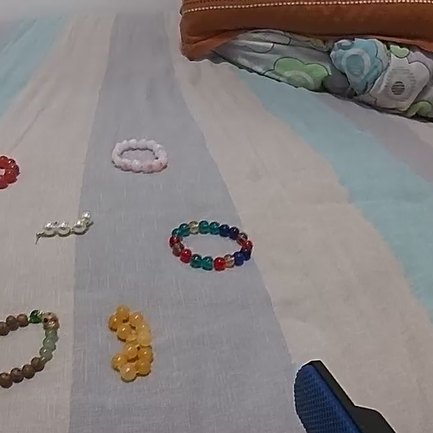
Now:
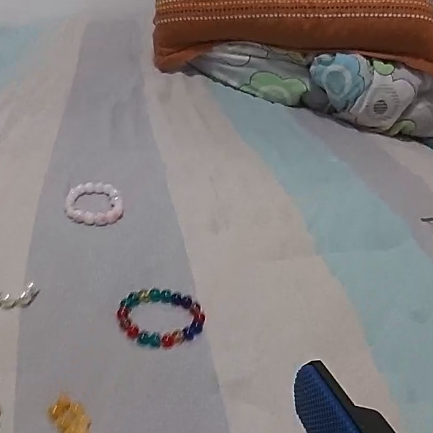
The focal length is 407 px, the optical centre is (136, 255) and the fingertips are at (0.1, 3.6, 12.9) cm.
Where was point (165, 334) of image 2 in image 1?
[217, 257]
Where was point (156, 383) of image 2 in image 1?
[212, 300]
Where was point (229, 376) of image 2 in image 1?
[279, 296]
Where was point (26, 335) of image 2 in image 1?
[82, 258]
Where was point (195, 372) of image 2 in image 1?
[248, 291]
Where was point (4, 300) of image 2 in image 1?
[59, 229]
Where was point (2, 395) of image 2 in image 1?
[60, 309]
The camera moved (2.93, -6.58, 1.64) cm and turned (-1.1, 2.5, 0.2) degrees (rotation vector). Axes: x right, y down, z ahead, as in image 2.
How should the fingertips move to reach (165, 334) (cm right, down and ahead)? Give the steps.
Same point in image 1: (217, 257)
Lens distortion: small
With the camera's turn undone = (217, 257) rotated by (1.1, -2.5, -0.2) degrees = (199, 249)
Parallax in y = 249 - 334 = -85 px
Pixels from centre = 249 - 255 = -6 px
Depth = (focal length * move down - pixels from centre * move ahead) / parallax = (407 * (-6.58) - (-6) * 1.64) / (-85) = (-2678.06 - (-9.84)) / (-85) = -2668.22 / (-85) = 31.4 cm
Right of the camera = (x - centre x) * depth / focal length = (165 - 136) * 31.4 / 407 = 2.2 cm
Down from the camera = (y - centre y) * depth / focal length = (334 - 255) * 31.4 / 407 = 6.1 cm
Offset = (right, down, depth) - fingertips = (2.2, 6.1, 31.4) - (0.1, 3.6, 12.9) = (2.1, 2.5, 18.5) cm
Would closing now pinch that exact spot? no
